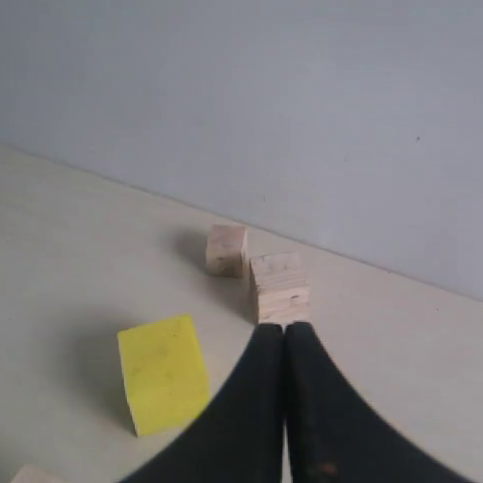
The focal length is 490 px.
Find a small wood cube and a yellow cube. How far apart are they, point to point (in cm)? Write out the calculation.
Small wood cube: at (226, 240), depth ≈ 52.5 cm
Yellow cube: at (162, 364), depth ≈ 38.4 cm
Gap across the image ≈ 9.7 cm
Depth gap = 52.5 - 38.4 = 14.1 cm
Distance = √(gap across the image² + depth gap²) = √(9.7² + 14.1²) = 17.1 cm
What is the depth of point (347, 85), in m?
0.443
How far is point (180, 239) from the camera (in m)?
0.585
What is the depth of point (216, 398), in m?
0.082
